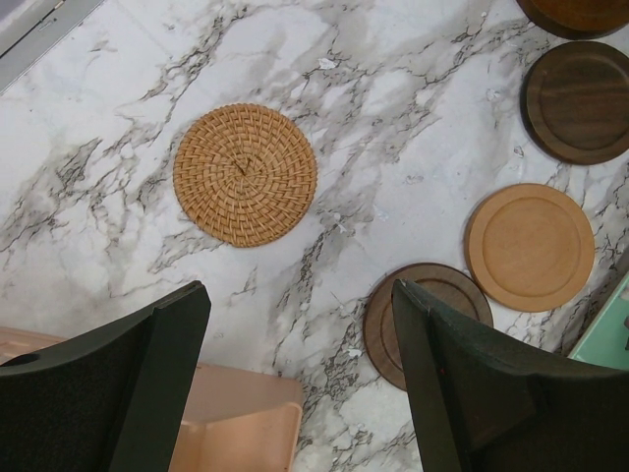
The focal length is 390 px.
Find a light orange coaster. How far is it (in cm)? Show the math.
Position in the image: (529, 238)
Endpoints: (465, 247), (594, 247)
Apparent size = 594 − 465 = 129 px
Physical size ≈ 9.3 cm
Depth = focal length × physical size ÷ apparent size = 390 × 9.3 ÷ 129 = 28.1 cm
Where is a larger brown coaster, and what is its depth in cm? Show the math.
Position in the image: (575, 90)
Endpoints: (574, 42), (574, 162)
Apparent size = 162 − 42 = 120 px
Physical size ≈ 8.7 cm
Depth = focal length × physical size ÷ apparent size = 390 × 8.7 ÷ 120 = 28.3 cm
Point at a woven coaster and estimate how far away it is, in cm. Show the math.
Position in the image: (246, 164)
Endpoints: (181, 142), (309, 205)
Apparent size = √((309 − 181)² + (205 − 142)²) = 143 px
Physical size ≈ 9.9 cm
Depth = focal length × physical size ÷ apparent size = 390 × 9.9 ÷ 143 = 27.0 cm
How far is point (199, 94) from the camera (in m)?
0.273
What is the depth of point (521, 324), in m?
0.270
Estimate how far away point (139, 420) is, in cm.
9.1
